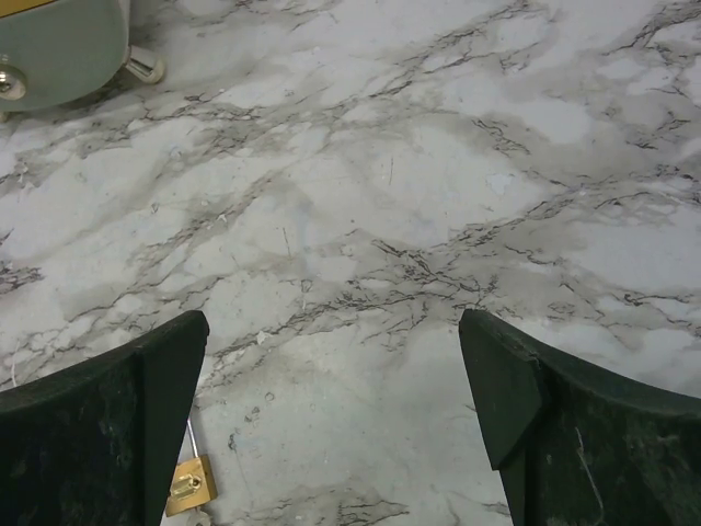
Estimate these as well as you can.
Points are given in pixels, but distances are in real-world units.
measured distance the spot at pixel [153, 173] to the spot at pixel [220, 178] ... 6 centimeters.
range to the spot at pixel [153, 173] ... 33 centimeters.
sensor-to-spot at pixel [428, 382] distance ... 25 centimeters.
estimated 3D distance, the spot at pixel [11, 123] to the spot at pixel [428, 382] ... 41 centimeters.
distance between the spot at pixel [617, 100] and the spot at pixel [306, 331] ... 24 centimeters.
depth of the spot at pixel [220, 178] ... 31 centimeters.
deeper object, the spot at pixel [11, 123] vs the spot at pixel [306, 331] ... The spot at pixel [11, 123].
